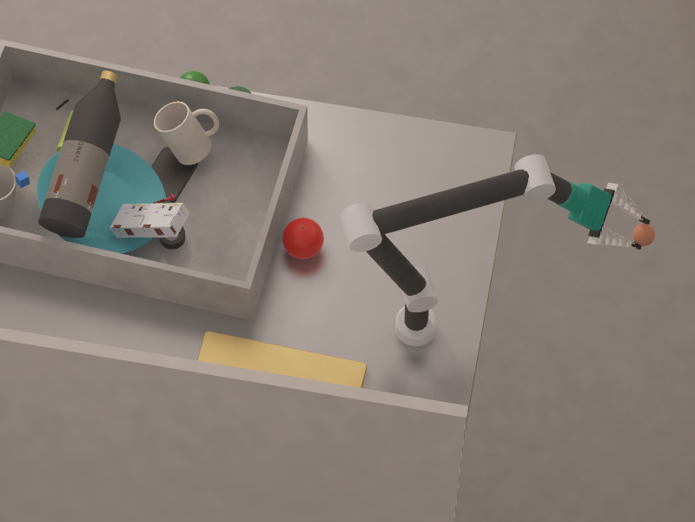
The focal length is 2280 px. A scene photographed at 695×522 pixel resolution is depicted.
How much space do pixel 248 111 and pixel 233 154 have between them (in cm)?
9.2

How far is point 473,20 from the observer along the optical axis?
17.989 feet

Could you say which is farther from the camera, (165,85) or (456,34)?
(456,34)

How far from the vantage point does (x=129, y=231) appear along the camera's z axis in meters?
4.169

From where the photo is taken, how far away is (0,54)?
14.082ft

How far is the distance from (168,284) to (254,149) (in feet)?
1.193

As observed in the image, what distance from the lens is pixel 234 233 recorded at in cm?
424.0

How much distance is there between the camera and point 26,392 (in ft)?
12.070

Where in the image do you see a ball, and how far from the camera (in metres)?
(644, 234), 4.035 metres

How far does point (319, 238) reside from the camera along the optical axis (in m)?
4.176

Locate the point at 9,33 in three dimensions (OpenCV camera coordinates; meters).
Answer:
(-0.809, -0.545, 5.459)

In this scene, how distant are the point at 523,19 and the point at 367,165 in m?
1.294

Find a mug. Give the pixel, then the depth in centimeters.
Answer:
(185, 131), 422.0 centimeters

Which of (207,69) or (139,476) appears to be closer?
(139,476)

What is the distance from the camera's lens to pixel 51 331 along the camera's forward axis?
414.3 cm

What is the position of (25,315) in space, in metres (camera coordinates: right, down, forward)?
(-0.588, 0.099, 4.158)

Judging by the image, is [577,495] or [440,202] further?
[577,495]

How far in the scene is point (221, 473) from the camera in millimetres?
3821

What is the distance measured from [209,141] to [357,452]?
0.876 m
